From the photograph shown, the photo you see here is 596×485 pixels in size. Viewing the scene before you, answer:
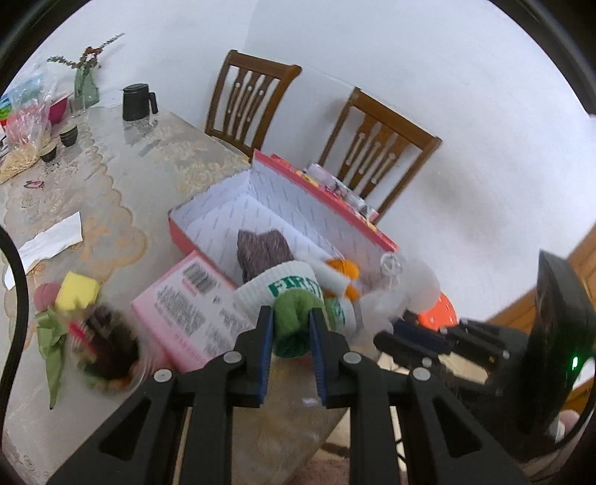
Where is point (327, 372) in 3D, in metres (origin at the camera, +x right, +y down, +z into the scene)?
(0.014, 0.042, 0.073)

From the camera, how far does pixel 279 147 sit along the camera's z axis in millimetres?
1216

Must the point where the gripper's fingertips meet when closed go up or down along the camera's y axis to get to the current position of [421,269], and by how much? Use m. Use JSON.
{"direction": "up", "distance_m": 0.023}

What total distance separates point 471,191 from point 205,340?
105.0cm

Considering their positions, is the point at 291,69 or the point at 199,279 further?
the point at 291,69

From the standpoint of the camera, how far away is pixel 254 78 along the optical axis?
780mm

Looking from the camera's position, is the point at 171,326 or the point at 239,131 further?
the point at 239,131

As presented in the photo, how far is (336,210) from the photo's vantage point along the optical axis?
30.4 cm

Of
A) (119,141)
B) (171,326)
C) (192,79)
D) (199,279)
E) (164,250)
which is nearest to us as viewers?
(171,326)

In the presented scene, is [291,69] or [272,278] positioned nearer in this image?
[272,278]

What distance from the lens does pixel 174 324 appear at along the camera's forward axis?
18.7 centimetres

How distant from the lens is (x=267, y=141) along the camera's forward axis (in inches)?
48.56

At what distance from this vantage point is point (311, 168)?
91.4cm

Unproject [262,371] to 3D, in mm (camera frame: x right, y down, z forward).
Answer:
(-9, 42, 75)

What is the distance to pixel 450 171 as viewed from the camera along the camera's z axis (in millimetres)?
725

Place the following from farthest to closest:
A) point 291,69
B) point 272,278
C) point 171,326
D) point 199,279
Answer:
1. point 291,69
2. point 199,279
3. point 171,326
4. point 272,278

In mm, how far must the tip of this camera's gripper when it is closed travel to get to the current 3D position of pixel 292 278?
21

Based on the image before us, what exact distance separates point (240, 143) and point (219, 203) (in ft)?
2.544

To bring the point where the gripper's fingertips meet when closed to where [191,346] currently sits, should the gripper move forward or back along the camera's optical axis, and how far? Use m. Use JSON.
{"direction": "forward", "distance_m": 0.050}

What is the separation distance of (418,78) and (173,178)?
95.9cm

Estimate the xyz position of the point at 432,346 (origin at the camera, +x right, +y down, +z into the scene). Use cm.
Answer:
(11.0, 7.0, 13.8)

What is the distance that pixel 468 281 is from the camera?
2.910 feet

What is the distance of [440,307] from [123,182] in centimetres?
115.5

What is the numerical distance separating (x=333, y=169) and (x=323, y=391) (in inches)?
40.41

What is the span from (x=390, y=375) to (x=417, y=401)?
1.9 cm

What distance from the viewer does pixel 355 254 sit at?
0.326 metres

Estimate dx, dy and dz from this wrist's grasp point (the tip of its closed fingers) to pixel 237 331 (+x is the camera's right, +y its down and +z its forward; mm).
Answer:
(-47, 36, 71)
